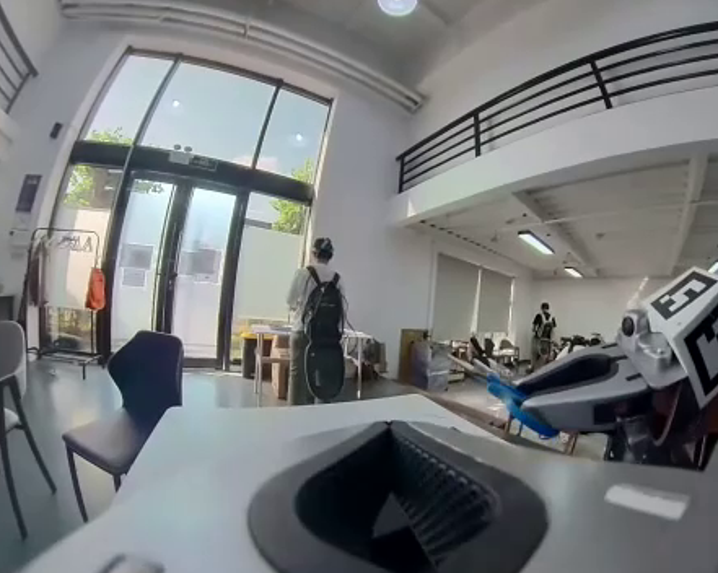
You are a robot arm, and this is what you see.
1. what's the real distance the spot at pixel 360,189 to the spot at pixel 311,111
about 1.68 m
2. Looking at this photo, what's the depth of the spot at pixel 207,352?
about 3.03 m
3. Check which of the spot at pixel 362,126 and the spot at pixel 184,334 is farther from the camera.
the spot at pixel 362,126
